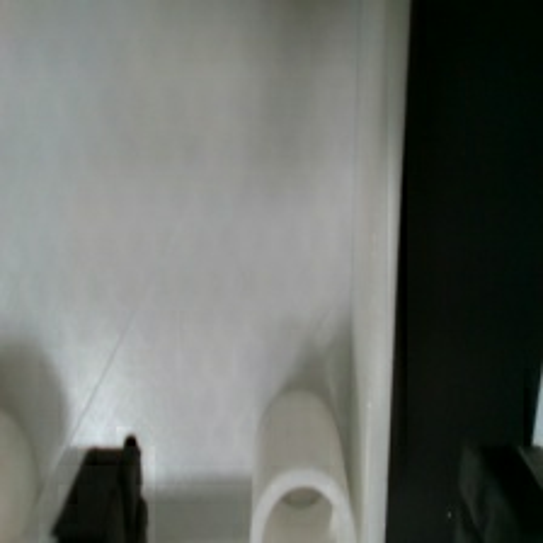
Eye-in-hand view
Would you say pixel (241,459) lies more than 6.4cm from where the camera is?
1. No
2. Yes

2.

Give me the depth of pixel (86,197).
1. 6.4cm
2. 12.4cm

2.

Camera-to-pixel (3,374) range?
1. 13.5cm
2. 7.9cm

1.

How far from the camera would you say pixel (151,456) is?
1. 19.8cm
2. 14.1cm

2.

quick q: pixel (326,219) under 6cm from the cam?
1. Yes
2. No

2.

